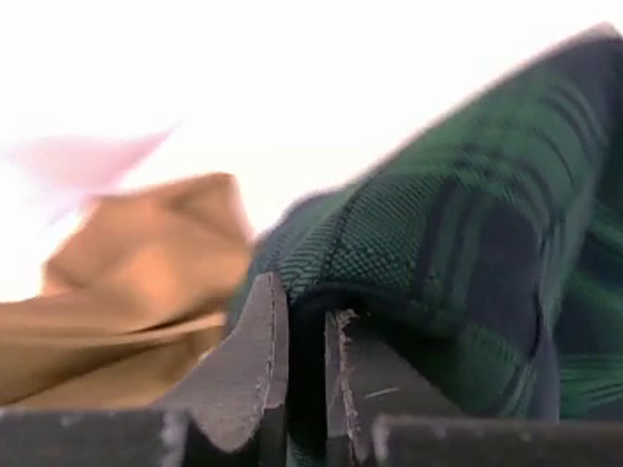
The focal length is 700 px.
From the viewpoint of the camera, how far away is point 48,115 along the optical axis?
20.28 inches

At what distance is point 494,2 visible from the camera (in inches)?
19.18

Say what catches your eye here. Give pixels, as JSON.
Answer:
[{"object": "skirt", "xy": [570, 227]}]

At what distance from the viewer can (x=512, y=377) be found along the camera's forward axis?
0.14 metres

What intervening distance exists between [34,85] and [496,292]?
43.0 cm

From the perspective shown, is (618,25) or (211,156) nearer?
(618,25)

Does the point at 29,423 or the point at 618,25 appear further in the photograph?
the point at 618,25

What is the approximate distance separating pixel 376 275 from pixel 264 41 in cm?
44.4

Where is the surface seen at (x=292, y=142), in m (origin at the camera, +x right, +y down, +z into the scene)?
(-0.015, -0.071, 0.544)

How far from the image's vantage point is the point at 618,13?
38.5cm

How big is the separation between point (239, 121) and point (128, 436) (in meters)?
0.54

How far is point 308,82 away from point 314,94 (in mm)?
12

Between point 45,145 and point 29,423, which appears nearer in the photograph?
point 29,423

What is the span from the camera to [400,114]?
1.479 feet

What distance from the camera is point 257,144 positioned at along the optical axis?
21.95 inches

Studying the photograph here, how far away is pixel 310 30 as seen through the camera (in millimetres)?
547

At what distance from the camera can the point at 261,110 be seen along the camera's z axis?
56.0cm

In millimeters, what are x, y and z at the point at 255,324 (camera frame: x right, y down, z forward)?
(-9, 15, 115)
